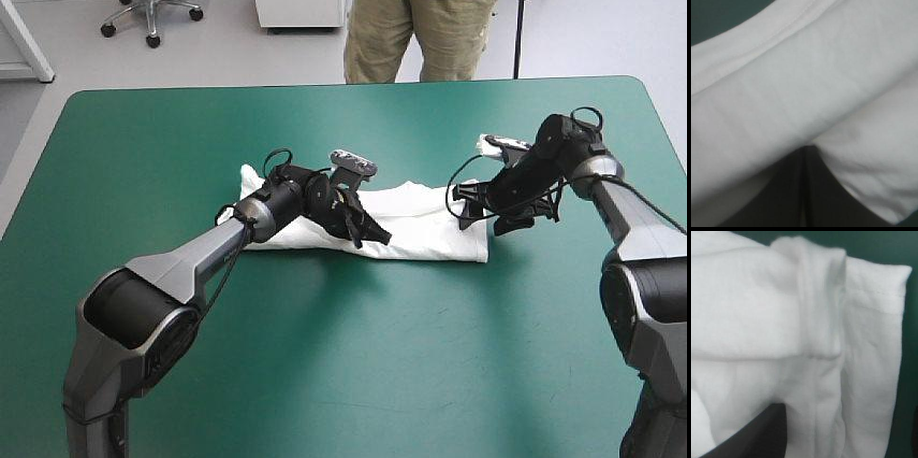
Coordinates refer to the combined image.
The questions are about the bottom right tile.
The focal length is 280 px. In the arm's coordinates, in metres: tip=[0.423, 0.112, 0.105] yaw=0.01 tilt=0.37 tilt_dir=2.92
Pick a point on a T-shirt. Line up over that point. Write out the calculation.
T-shirt: pixel (751, 313)
Going straight down, the gripper lands at: (861, 407)
Gap right in the picture ≈ -0.032 m
Gap up in the picture ≈ 0.049 m
Picture right, in the arm's axes = (cos(yaw), sin(yaw)) = (cos(0.01), sin(0.01)) = (1.000, 0.010)
Picture up, in the arm's axes = (-sin(yaw), cos(yaw)) = (-0.010, 1.000)
Move = gap right × picture right + gap up × picture up = -0.032 × (1.000, 0.010) + 0.049 × (-0.010, 1.000) = (-0.032, 0.049) m
Goal = tip + move = (0.423, 0.112) + (-0.032, 0.049) = (0.391, 0.161) m
Distance to move = √((-0.032)² + 0.049²) = 0.059 m
Lined up before the move (within 0.02 m)? 0.059 ≥ 0.02, so no
